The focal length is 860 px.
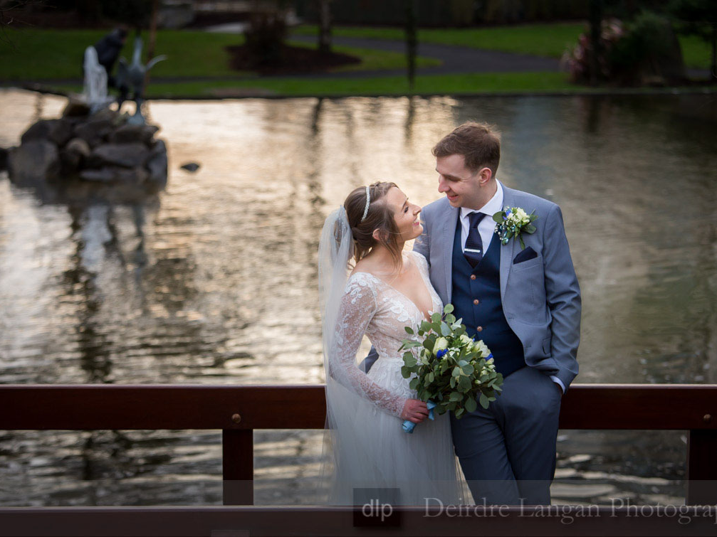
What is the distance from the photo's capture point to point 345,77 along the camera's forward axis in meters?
32.4

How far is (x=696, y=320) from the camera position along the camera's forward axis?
8903 millimetres

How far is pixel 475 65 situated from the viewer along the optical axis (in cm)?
3488

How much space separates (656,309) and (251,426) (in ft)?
22.2

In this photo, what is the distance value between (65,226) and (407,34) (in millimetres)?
19212

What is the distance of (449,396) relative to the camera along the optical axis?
10.9 ft

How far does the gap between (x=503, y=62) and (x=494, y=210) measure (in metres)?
33.7

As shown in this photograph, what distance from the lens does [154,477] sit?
6066 mm

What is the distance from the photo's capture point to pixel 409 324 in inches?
142

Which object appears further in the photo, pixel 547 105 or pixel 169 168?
pixel 547 105

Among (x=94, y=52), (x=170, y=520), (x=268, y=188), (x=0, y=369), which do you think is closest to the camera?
(x=170, y=520)

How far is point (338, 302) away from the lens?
12.2ft

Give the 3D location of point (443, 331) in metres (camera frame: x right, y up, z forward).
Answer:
(0.33, -0.24, 3.34)

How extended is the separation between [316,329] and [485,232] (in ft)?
17.4

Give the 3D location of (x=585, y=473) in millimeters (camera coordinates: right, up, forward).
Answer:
(1615, -1458, 6172)

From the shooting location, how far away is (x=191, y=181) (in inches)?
659

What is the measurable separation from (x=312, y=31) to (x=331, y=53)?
902 centimetres

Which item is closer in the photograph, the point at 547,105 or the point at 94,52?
the point at 94,52

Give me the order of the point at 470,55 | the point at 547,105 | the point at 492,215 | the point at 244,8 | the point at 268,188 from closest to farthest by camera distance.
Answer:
the point at 492,215
the point at 268,188
the point at 547,105
the point at 470,55
the point at 244,8

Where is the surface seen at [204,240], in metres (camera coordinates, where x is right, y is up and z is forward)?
(-2.20, 0.41, 12.32)

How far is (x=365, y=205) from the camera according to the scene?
3.65 metres

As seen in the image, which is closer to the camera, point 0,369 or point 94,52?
point 0,369

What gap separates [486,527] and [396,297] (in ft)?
3.57
